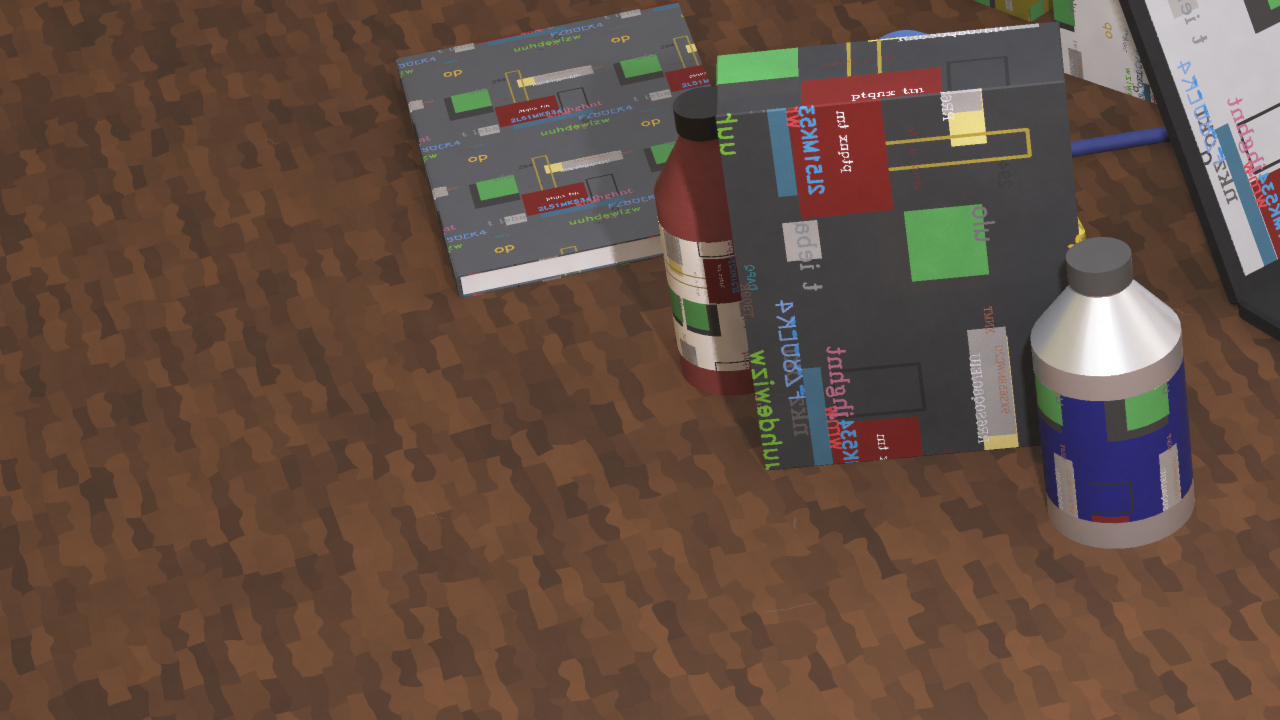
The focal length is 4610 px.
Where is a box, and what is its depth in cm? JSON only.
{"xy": [897, 237], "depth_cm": 217.8}
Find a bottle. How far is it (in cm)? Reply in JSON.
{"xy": [1112, 405], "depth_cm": 212.1}
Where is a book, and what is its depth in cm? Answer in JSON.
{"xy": [551, 144], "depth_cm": 251.2}
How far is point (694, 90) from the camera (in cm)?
226.4
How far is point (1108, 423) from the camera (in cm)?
212.6
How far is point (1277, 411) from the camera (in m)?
2.241
